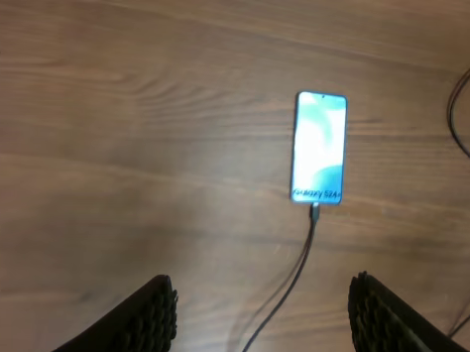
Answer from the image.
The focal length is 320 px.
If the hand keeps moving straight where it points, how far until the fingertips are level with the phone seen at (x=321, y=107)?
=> 39 cm
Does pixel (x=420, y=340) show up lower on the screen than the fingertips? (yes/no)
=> yes
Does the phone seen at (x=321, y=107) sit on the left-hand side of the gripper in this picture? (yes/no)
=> no
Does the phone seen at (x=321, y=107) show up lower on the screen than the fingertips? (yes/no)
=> no
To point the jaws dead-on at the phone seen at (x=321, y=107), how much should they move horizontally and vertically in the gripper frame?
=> right by 9 cm and down by 4 cm
